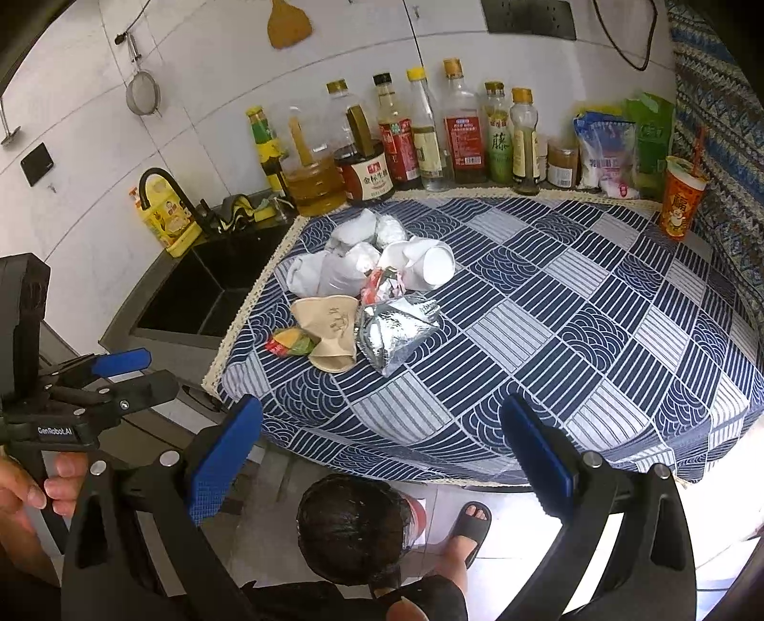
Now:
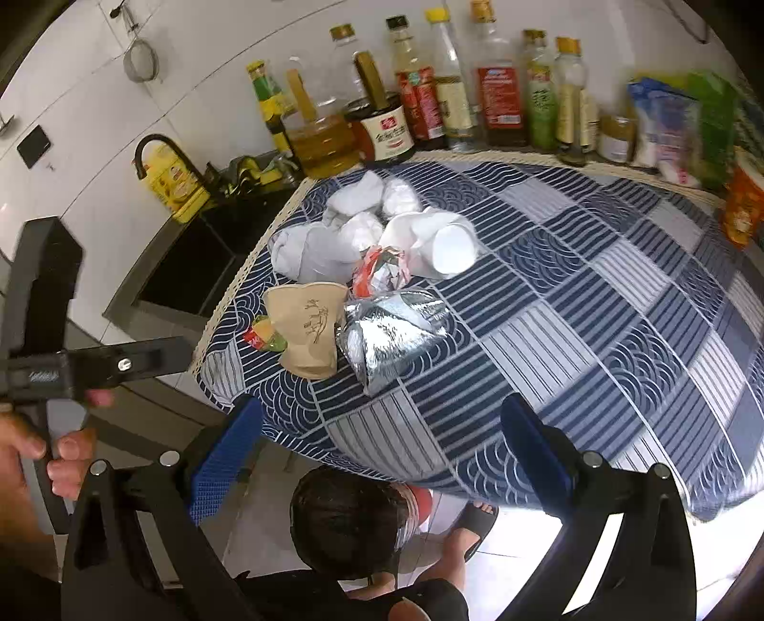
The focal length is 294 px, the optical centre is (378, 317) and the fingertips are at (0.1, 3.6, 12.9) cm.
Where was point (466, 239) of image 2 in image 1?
[447, 257]
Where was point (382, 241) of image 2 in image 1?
[381, 263]
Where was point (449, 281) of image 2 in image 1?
[435, 291]
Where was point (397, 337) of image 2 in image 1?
[405, 328]
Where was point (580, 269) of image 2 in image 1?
[535, 274]
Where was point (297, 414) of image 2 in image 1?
[324, 402]
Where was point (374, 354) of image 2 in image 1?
[390, 341]
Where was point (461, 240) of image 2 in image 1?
[444, 258]
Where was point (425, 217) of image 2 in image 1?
[413, 244]
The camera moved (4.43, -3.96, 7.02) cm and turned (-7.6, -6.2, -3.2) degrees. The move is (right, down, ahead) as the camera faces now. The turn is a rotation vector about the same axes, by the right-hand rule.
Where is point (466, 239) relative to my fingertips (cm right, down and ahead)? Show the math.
In image 1: (447, 257)
Lens distortion: too large to triangulate
Depth by eye ~ 24.7 cm
Right of the camera ~ 7.8 cm
Down from the camera ~ -6.9 cm
Offset = (right, down, depth) - fingertips = (7.8, -6.9, 24.7) - (0.1, 3.6, 12.9) = (7.7, -10.5, 11.8) cm
Between the fingers? no
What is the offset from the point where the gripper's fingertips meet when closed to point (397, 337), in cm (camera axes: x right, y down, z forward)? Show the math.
In image 1: (405, 328)
Lens distortion: small
With the camera's turn undone = (405, 328) rotated by (7.6, 6.2, 3.2) degrees = (438, 291)
Shift in y = 291 - 337 = -46 px
Pixels from centre = 291 - 317 = -26 px
Depth = (focal length * move down - pixels from centre * move ahead) / shift = (294 * (-3.96) - (-26) * 7.02) / (-46) = (-1164.24 - (-182.52)) / (-46) = -981.72 / (-46) = 21.3 cm
Right of the camera = (x - centre x) * depth / focal length = (397 - 378) * 21.3 / 294 = 1.4 cm
Down from the camera = (y - centre y) * depth / focal length = (337 - 317) * 21.3 / 294 = 1.4 cm
Offset = (right, down, depth) - fingertips = (1.4, 1.4, 21.3) - (0.1, 3.6, 12.9) = (1.3, -2.2, 8.4) cm
Between the fingers? no
